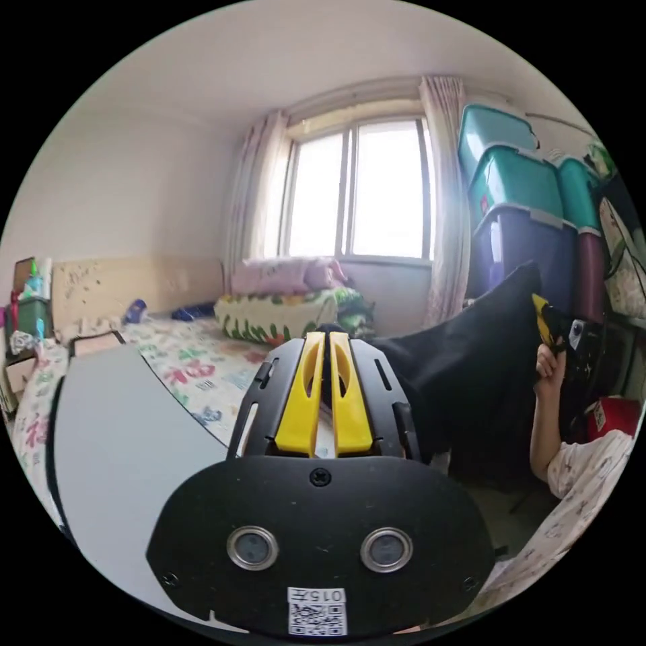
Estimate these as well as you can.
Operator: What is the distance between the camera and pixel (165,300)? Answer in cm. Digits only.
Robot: 176.5
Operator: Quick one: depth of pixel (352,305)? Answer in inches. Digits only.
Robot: 45.3
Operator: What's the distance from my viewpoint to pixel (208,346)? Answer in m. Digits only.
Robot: 1.076
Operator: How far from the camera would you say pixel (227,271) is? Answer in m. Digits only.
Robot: 2.227
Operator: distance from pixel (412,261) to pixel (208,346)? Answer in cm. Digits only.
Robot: 160.2
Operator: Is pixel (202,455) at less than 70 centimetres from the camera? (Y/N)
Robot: Y
